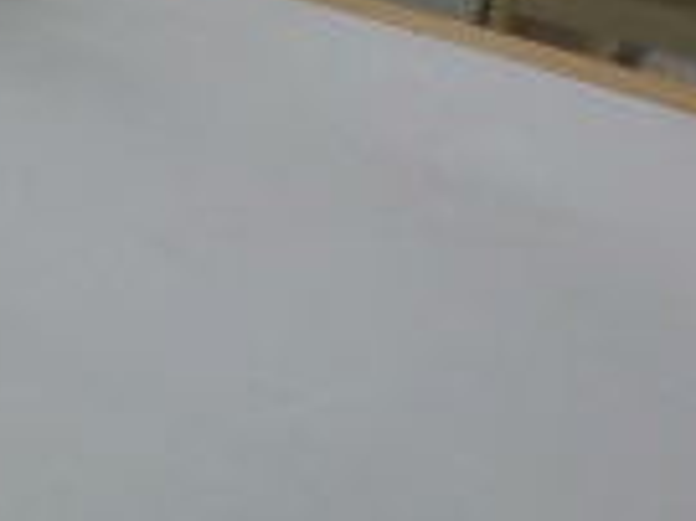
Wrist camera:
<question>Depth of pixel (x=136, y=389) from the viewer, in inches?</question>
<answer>9.6 in</answer>
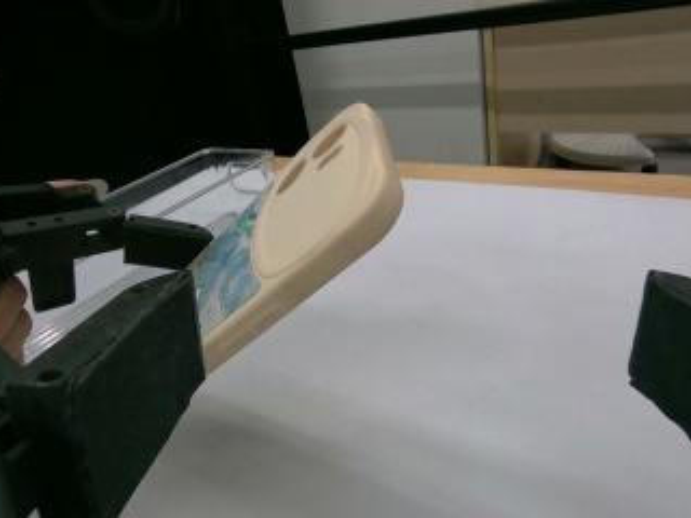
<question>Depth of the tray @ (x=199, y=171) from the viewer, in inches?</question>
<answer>18.7 in</answer>
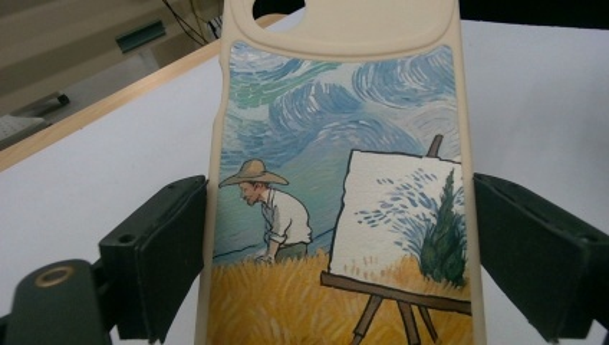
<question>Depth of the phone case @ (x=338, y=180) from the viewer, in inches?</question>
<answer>3.3 in</answer>
